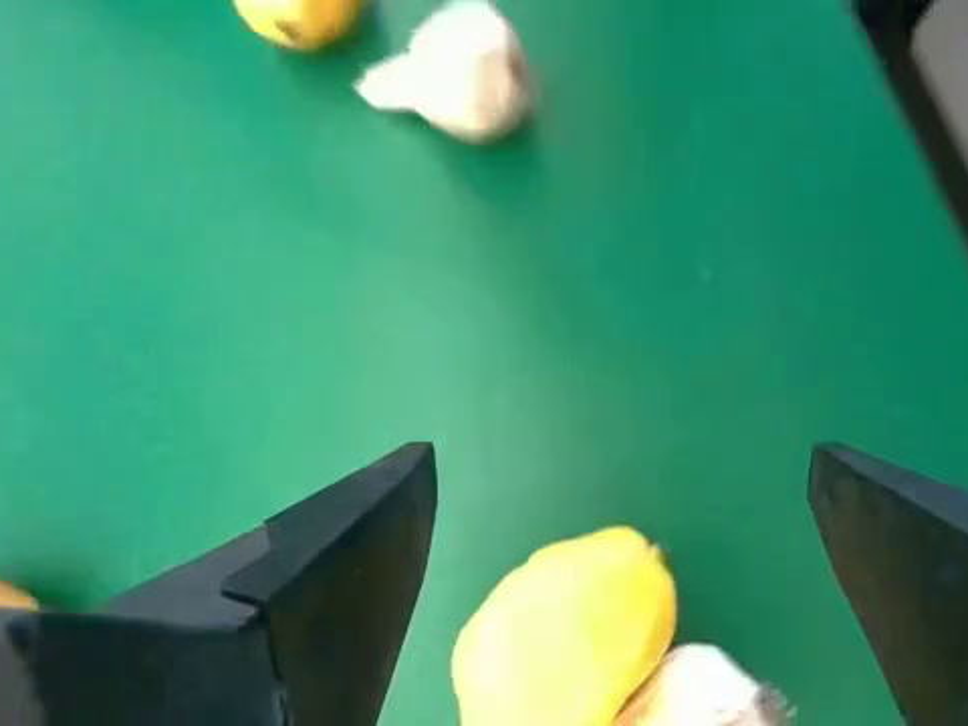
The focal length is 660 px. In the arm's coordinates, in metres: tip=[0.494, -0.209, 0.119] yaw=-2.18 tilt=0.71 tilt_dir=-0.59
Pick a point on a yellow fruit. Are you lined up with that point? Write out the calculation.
Yellow fruit: at (561, 626)
Where the gripper would land if lowered vertically: (610, 535)
Offset right in the picture ≈ -0.013 m
Offset up in the picture ≈ -0.024 m
Picture right, in the arm's axes = (cos(yaw), sin(yaw)) = (cos(-2.18), sin(-2.18)) = (-0.572, -0.820)
Picture up, in the arm's axes = (-sin(yaw), cos(yaw)) = (0.820, -0.572)
Move = offset right × picture right + offset up × picture up = -0.013 × (-0.572, -0.820) + (-0.024) × (0.820, -0.572) = (-0.012, 0.024) m
Goal = tip + move = (0.494, -0.209) + (-0.012, 0.024) = (0.482, -0.185) m
Length of the move = √((-0.012)² + 0.024²) = 0.027 m
Lined up (within 0.02 m)? 0.027 ≥ 0.02, so no
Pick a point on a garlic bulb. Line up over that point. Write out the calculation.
Garlic bulb: at (706, 692)
Where the gripper would land if lowered vertically: (610, 535)
Offset right in the picture ≈ 0.024 m
Offset up in the picture ≈ -0.039 m
Picture right, in the arm's axes = (cos(yaw), sin(yaw)) = (cos(-2.18), sin(-2.18)) = (-0.572, -0.820)
Picture up, in the arm's axes = (-sin(yaw), cos(yaw)) = (0.820, -0.572)
Move = offset right × picture right + offset up × picture up = 0.024 × (-0.572, -0.820) + (-0.039) × (0.820, -0.572) = (-0.046, 0.003) m
Goal = tip + move = (0.494, -0.209) + (-0.046, 0.003) = (0.448, -0.206) m
Length of the move = √((-0.046)² + 0.003²) = 0.046 m
Lined up already (within 0.02 m)? 0.046 ≥ 0.02, so no
